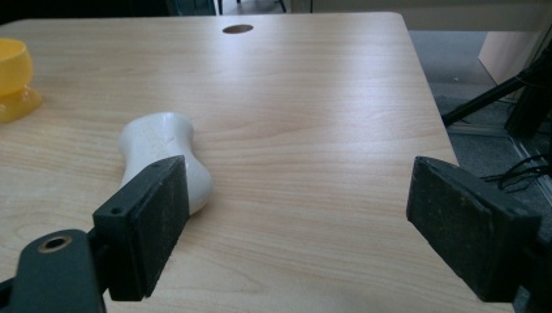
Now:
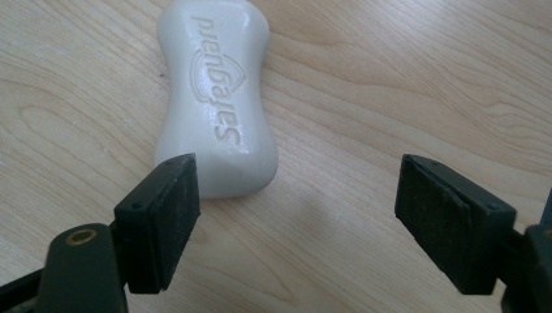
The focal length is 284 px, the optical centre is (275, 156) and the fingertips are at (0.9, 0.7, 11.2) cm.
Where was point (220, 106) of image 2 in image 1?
[159, 154]
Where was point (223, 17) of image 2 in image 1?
[156, 119]
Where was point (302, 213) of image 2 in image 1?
[252, 220]
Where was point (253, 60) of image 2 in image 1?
[179, 132]
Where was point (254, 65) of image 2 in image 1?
[181, 134]
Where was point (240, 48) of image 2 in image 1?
[168, 128]
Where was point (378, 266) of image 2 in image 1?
[337, 235]
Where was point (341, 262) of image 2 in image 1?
[301, 243]
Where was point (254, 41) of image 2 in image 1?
[178, 124]
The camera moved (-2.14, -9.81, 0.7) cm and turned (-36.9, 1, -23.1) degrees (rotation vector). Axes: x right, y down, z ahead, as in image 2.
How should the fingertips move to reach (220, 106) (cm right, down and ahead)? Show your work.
Same point in image 1: (159, 154)
Lens distortion: small
Without the rotation = (159, 154) rotated by (36.9, -1, 23.1) degrees = (173, -127)
Shift in y = -127 - 106 = -233 px
Pixels from centre = -127 - 156 = -283 px
Depth = (focal length · move down - pixels from centre · move ahead) / shift = (284 · (-9.81) - (-283) · 0.7) / (-233) = (-2786.04 - (-198.1)) / (-233) = -2587.94 / (-233) = 11.1 cm
Right of the camera = (x - centre x) · depth / focal length = (220 - 275) · 11.1 / 284 = -2.1 cm
Down from the camera = (y - centre y) · depth / focal length = (106 - 156) · 11.1 / 284 = -2.0 cm
From the fingertips = (right, down, depth) - fingertips = (-2.1, -2.0, 11.1) - (0.9, 0.7, 11.2) = (-3.0, -2.7, -0.1) cm
Between the fingers? no
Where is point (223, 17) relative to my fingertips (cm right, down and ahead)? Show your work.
Same point in image 1: (156, 119)
Lens distortion: small
Without the rotation = (156, 119) rotated by (36.9, -1, 23.1) degrees = (177, -198)
Shift in y = -198 - 17 = -215 px
Pixels from centre = -198 - 156 = -354 px
Depth = (focal length · move down - pixels from centre · move ahead) / shift = (284 · (-9.81) - (-354) · 0.7) / (-215) = (-2786.04 - (-247.8)) / (-215) = -2538.24 / (-215) = 11.8 cm
Right of the camera = (x - centre x) · depth / focal length = (223 - 275) · 11.8 / 284 = -2.2 cm
Down from the camera = (y - centre y) · depth / focal length = (17 - 156) · 11.8 / 284 = -5.8 cm
From the fingertips = (right, down, depth) - fingertips = (-2.2, -5.8, 11.8) - (0.9, 0.7, 11.2) = (-3.1, -6.5, 0.6) cm
Between the fingers? no
